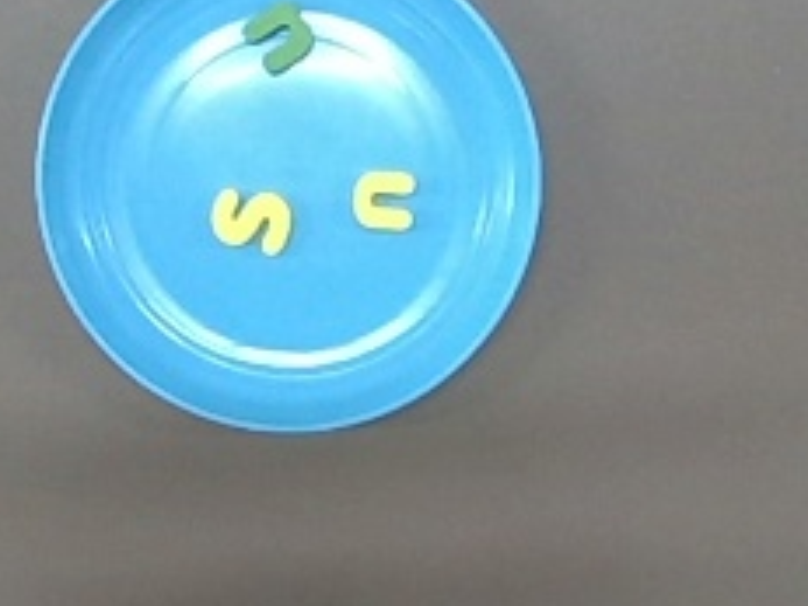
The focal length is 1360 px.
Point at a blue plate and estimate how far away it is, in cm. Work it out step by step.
Location: (285, 166)
Edges: (36, 178), (540, 178)
Apparent size = 540 - 36 = 504 px
True size ≈ 19.9 cm
Depth = focal length · true size / apparent size = 1360 · 19.9 / 504 = 53.7 cm
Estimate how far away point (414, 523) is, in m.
0.57
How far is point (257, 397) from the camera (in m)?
0.55
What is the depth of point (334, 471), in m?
0.57
